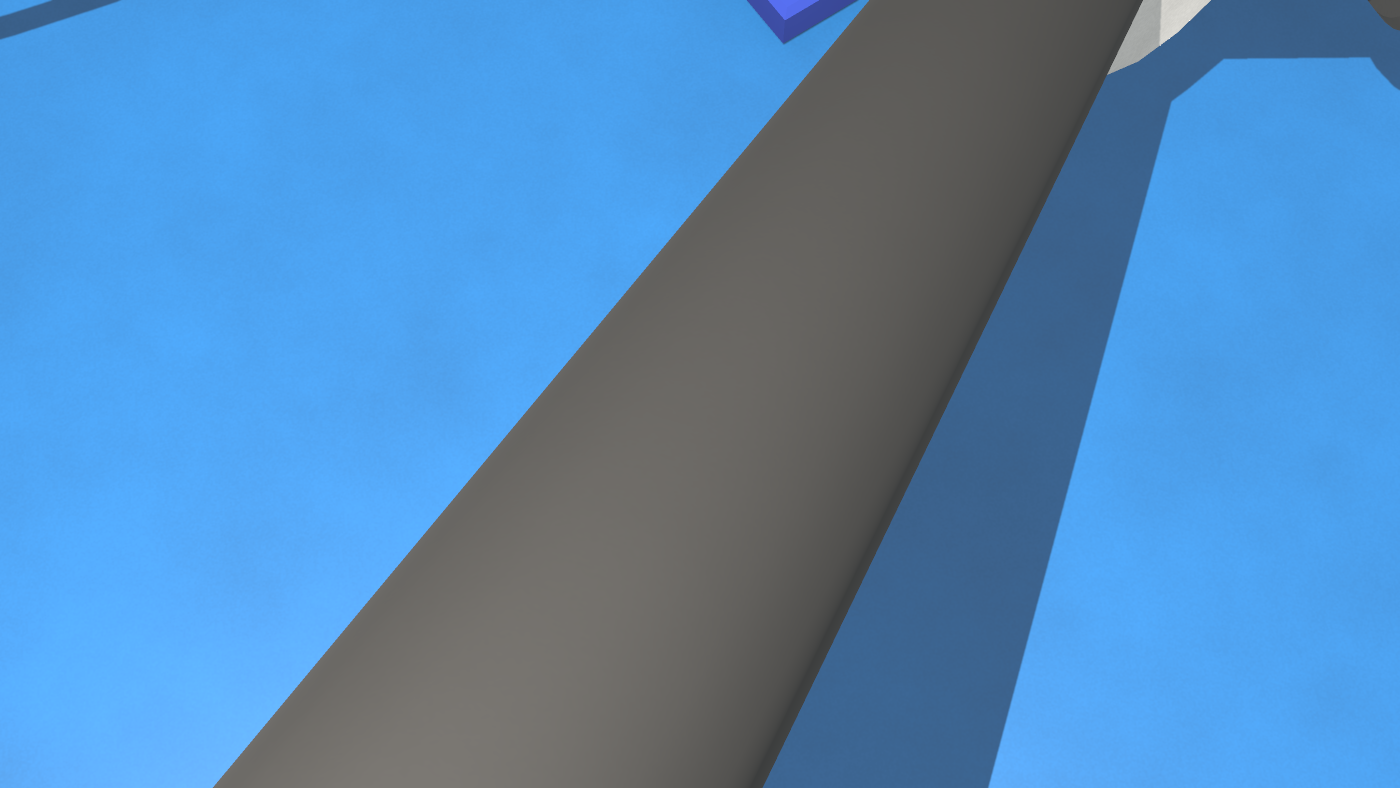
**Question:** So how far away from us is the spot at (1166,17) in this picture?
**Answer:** From where the picture was taken, the spot at (1166,17) is about 463 millimetres away.

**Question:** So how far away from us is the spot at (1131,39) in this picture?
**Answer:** From where the picture was taken, the spot at (1131,39) is about 458 millimetres away.

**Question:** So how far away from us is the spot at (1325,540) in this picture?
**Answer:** From where the picture was taken, the spot at (1325,540) is about 510 millimetres away.

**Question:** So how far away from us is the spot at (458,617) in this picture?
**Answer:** From where the picture was taken, the spot at (458,617) is about 184 millimetres away.

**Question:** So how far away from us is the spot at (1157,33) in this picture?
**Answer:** From where the picture was taken, the spot at (1157,33) is about 467 millimetres away.

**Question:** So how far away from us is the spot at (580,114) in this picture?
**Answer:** From where the picture was taken, the spot at (580,114) is about 556 millimetres away.

